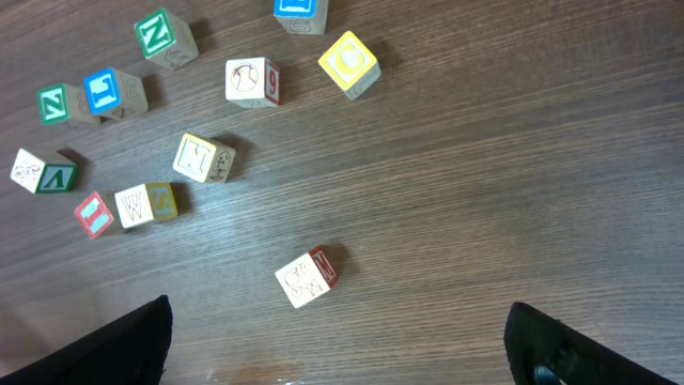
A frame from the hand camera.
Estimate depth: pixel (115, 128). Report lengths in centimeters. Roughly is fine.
31 cm
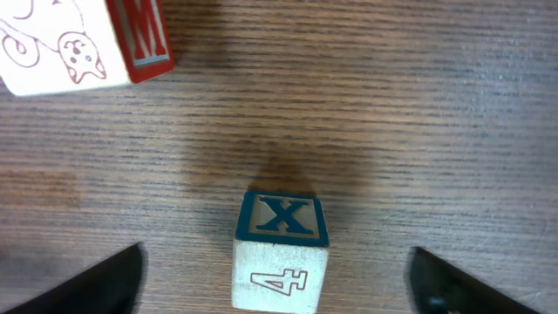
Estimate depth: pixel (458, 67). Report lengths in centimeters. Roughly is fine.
9 cm
